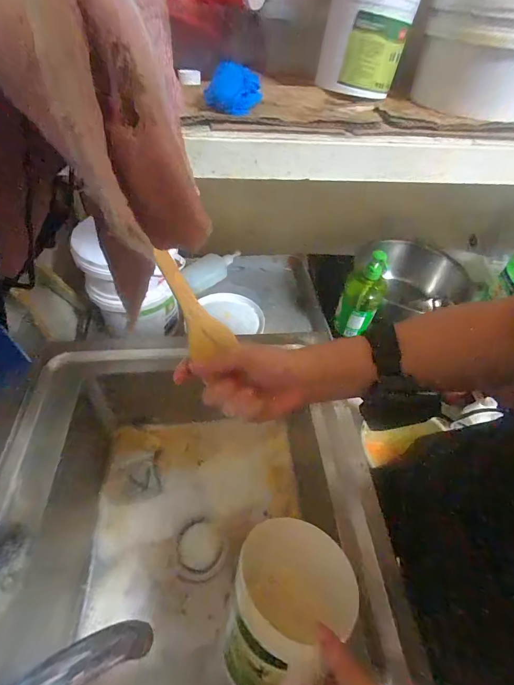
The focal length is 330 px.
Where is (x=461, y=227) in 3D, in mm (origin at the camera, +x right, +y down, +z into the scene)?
(685, -390, 1118)

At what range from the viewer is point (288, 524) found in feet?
1.281

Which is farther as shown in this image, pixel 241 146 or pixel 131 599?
pixel 131 599

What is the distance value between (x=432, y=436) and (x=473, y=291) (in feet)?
1.819

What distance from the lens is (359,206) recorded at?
1.054m

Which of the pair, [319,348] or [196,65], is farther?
[196,65]

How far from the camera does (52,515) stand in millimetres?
620

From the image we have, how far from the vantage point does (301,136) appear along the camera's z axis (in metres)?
0.421

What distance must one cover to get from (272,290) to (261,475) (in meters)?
0.505

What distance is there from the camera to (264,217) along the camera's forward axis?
1057 mm

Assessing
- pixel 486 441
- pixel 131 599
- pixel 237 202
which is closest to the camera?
pixel 486 441

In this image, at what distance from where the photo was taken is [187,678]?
530 millimetres

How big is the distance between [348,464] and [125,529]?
427 millimetres

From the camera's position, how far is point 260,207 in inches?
40.28

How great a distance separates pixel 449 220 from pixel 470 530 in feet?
3.142

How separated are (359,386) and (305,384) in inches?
2.09

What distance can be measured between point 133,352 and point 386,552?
52.3 cm

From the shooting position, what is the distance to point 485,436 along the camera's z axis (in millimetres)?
515

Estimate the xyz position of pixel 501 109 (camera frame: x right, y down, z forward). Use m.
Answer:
(0.366, -0.354, 0.493)

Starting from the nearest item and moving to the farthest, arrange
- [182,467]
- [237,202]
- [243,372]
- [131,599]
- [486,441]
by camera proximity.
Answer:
[243,372], [486,441], [131,599], [182,467], [237,202]

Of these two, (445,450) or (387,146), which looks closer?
(387,146)

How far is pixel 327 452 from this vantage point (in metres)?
0.567

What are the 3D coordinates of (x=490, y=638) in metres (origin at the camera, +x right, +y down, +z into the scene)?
(0.270, 0.342, 0.417)
